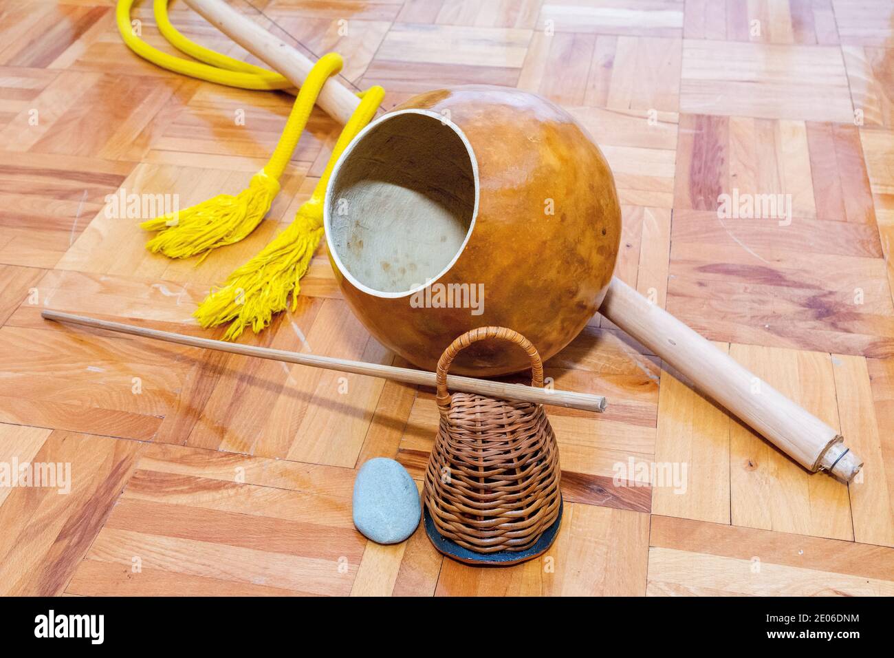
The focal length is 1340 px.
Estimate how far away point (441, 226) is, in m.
1.04
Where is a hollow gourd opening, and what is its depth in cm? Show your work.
Position in the image: (401, 203)
Edges: (369, 292), (434, 113)
Apparent size = sqrt((434 - 369)^2 + (292 - 113)^2) = 190 px
Actual size ≈ 14.4 cm
Depth = focal length * actual size / apparent size = 1340 * 14.4 / 190 = 101.6 cm
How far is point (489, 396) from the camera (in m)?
0.87
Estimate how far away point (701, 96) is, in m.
1.30
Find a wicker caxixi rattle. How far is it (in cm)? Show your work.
Position in the image: (492, 468)
Edges: (486, 327), (495, 563)
Apparent size = sqrt((495 - 486)^2 + (563 - 327)^2) = 236 px
Actual size ≈ 15.6 cm
Depth = focal length * actual size / apparent size = 1340 * 15.6 / 236 = 88.6 cm
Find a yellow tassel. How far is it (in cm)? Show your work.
Position in the image: (280, 252)
Edges: (223, 338), (383, 89)
Apparent size = sqrt((383 - 223)^2 + (338 - 89)^2) = 296 px
Actual size ≈ 24.3 cm
Depth = focal length * actual size / apparent size = 1340 * 24.3 / 296 = 110.0 cm
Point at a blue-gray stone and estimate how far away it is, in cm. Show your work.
Position in the image: (385, 502)
Edges: (377, 456), (393, 542)
Apparent size = sqrt((393 - 377)^2 + (542 - 456)^2) = 87 px
Actual size ≈ 6.0 cm
Depth = focal length * actual size / apparent size = 1340 * 6.0 / 87 = 92.4 cm
